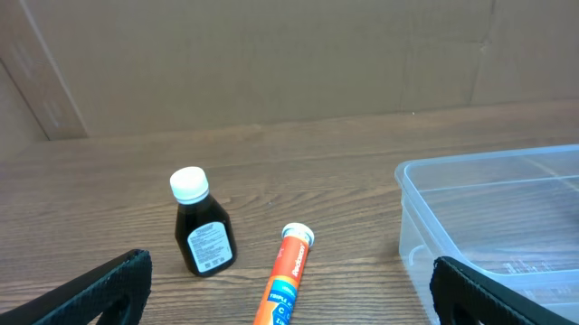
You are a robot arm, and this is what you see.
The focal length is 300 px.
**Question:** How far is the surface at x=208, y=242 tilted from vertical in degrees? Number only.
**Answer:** 0

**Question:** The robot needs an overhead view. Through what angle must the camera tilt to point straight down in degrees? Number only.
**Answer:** 59

